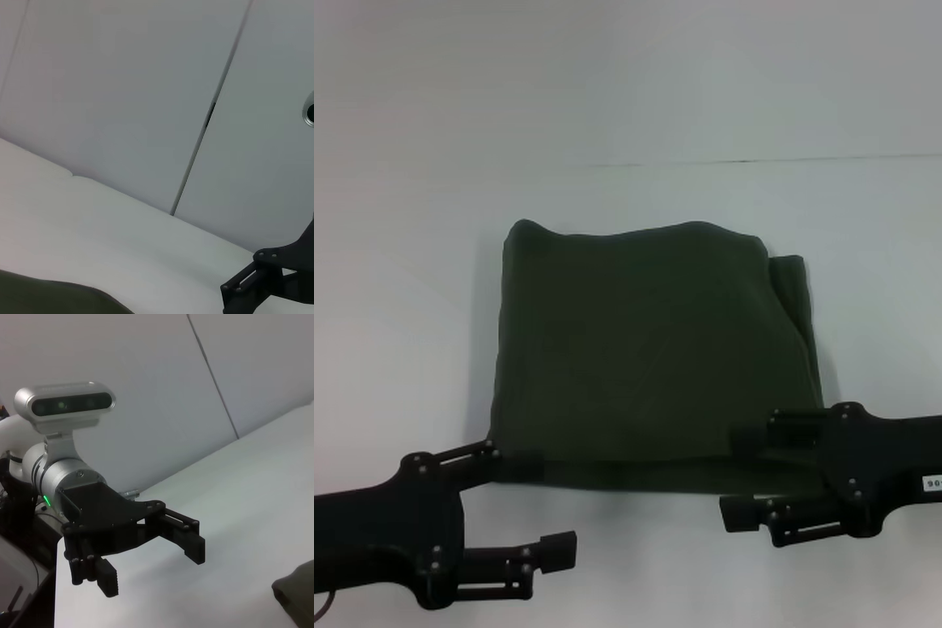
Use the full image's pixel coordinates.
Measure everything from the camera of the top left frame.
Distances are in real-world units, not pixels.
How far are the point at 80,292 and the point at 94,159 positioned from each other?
1.658 ft

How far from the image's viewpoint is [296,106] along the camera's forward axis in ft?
2.67

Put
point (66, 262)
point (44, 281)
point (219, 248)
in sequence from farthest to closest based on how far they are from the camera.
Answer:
point (219, 248)
point (66, 262)
point (44, 281)

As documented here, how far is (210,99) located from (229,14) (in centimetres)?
14.0

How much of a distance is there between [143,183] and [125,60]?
0.714ft

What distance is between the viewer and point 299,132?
816 millimetres

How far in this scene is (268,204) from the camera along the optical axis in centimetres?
84.4

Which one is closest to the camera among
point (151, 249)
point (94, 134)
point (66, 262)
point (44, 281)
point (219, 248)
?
point (44, 281)

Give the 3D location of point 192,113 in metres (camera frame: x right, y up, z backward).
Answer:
(0.060, 0.075, -0.878)

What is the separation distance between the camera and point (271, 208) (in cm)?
84.3

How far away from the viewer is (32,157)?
3.130 feet

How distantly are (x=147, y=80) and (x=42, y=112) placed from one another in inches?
8.51

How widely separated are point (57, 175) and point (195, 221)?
246 mm

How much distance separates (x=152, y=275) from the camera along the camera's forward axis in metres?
0.61

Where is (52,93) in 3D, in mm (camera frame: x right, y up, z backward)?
(-189, 116, -971)

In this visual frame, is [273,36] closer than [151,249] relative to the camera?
No

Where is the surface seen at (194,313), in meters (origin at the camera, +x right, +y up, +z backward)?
(0.039, -0.167, -0.550)

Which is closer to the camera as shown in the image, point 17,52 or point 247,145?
point 247,145

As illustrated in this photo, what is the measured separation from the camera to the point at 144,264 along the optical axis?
635 mm

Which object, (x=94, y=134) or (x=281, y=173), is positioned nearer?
(x=281, y=173)

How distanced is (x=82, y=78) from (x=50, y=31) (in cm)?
10.5

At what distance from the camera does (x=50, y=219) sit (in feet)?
2.23

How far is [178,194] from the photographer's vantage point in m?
0.90
